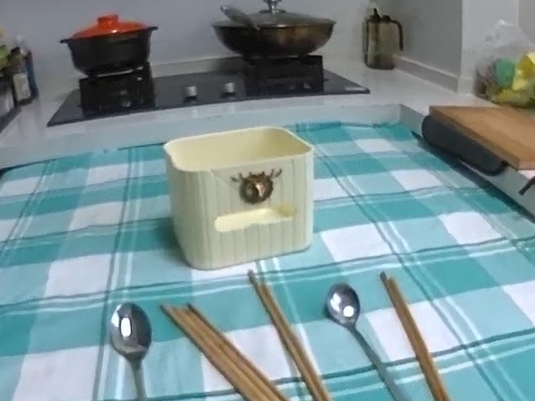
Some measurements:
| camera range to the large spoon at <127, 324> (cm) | 46 |
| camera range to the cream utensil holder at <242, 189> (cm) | 52 |
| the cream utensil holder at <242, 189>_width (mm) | 162 |
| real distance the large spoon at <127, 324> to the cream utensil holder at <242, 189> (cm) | 19 |
